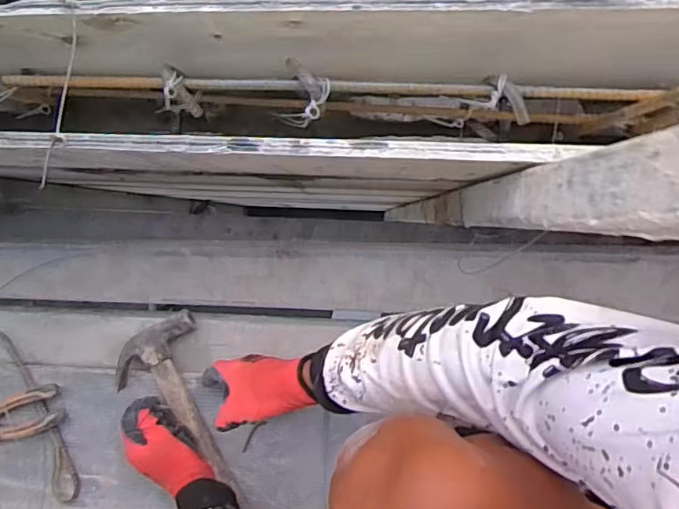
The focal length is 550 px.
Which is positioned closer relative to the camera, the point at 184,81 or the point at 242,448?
the point at 184,81

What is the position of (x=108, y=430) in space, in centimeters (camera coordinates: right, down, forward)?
(-29.5, 22.4, 68.1)

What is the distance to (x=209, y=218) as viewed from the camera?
79.5 centimetres

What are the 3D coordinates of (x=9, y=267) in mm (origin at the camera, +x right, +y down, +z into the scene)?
(-428, 17, 678)

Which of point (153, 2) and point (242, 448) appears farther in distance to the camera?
point (242, 448)

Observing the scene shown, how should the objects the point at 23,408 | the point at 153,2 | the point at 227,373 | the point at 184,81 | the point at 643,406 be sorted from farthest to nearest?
the point at 23,408, the point at 227,373, the point at 184,81, the point at 153,2, the point at 643,406

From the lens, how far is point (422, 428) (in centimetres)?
33.8

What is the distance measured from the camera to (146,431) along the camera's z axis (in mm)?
613

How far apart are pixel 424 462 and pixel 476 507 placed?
33mm

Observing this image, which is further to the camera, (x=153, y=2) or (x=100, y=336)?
(x=100, y=336)

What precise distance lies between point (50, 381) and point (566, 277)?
64.4 cm

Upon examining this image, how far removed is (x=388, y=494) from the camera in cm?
30.9

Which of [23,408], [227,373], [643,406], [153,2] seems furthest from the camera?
[23,408]

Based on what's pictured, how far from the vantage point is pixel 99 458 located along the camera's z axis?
0.683 metres

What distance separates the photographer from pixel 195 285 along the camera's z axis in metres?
0.691

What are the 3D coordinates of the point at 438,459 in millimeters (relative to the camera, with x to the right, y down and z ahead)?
(53, 112, 311)

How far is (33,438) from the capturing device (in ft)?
2.192

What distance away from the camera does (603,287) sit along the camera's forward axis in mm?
663

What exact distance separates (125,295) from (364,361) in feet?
1.254

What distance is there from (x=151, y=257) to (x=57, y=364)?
0.595 ft

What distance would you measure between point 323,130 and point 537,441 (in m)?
0.463

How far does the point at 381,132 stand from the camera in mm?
674

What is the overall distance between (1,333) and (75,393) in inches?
5.03
